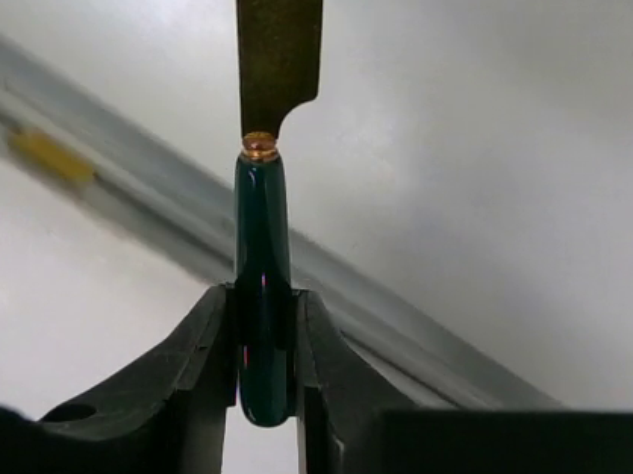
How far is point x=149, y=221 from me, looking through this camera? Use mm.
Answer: 267
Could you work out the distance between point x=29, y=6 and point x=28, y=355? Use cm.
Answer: 19
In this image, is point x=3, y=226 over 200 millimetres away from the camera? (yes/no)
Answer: yes
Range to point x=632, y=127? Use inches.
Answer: 9
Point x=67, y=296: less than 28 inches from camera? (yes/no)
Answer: yes
